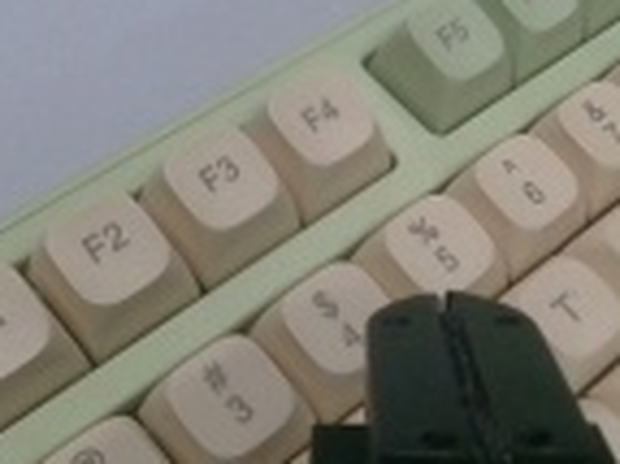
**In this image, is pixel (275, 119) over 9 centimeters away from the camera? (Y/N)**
Y

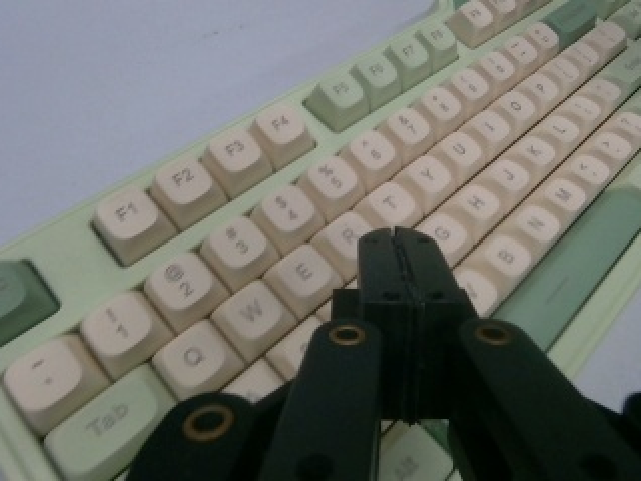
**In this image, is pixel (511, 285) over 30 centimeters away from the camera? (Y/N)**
N

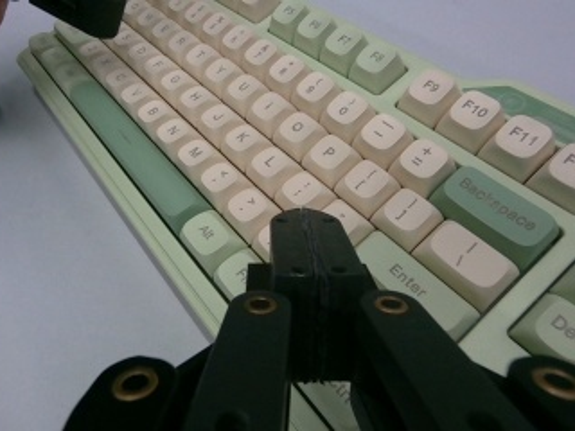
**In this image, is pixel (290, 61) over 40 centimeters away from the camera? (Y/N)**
N

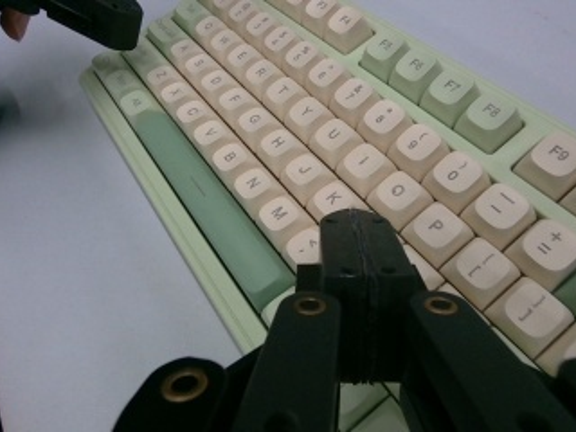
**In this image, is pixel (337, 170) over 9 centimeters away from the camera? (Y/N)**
Y

